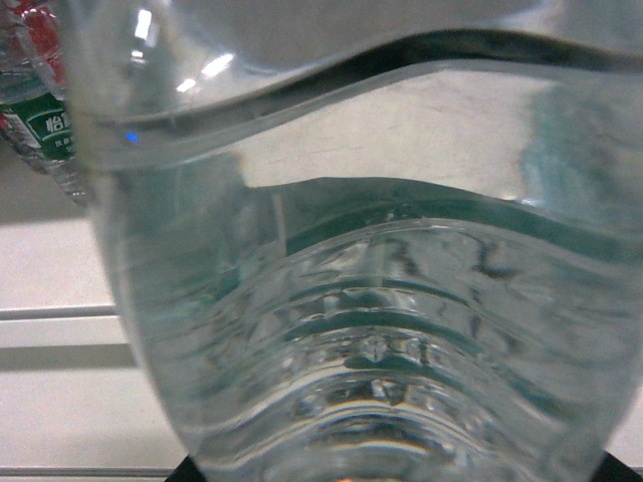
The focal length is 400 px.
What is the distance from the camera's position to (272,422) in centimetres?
6.9

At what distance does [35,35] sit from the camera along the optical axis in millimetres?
264

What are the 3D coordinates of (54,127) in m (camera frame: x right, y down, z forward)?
(-0.221, -0.100, 0.323)

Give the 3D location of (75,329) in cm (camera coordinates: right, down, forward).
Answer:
(-19.7, 6.2, 31.3)

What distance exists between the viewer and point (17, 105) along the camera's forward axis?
0.308m

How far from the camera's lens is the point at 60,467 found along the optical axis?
1.624 feet

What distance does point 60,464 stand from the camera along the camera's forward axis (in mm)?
497

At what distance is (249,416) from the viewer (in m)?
0.073

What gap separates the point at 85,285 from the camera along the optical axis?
1.107ft

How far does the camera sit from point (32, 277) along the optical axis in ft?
1.164

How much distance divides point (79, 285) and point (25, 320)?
1.82 inches

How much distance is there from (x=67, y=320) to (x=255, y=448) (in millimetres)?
319

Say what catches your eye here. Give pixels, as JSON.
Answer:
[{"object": "water", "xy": [372, 331]}]
